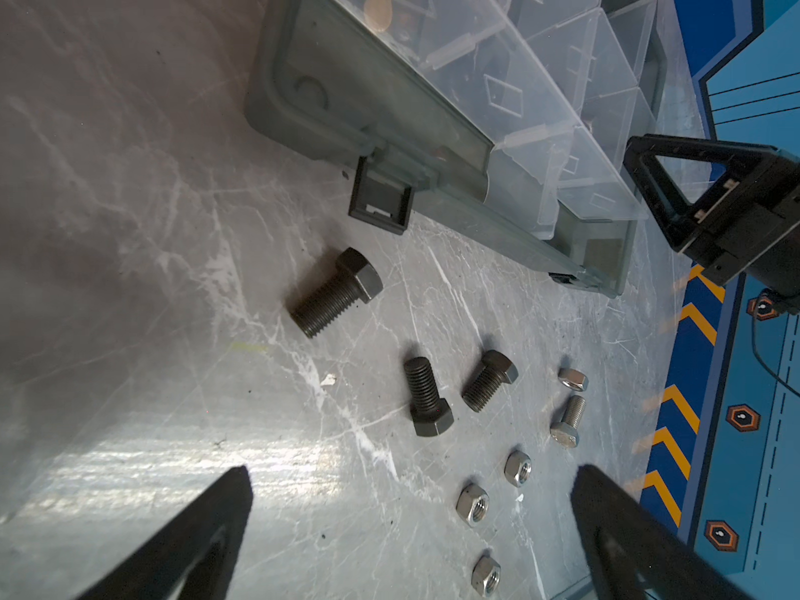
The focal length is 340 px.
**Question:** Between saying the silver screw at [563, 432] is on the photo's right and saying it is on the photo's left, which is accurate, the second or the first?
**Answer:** The first.

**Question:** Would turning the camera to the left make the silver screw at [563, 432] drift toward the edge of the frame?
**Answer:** Yes.

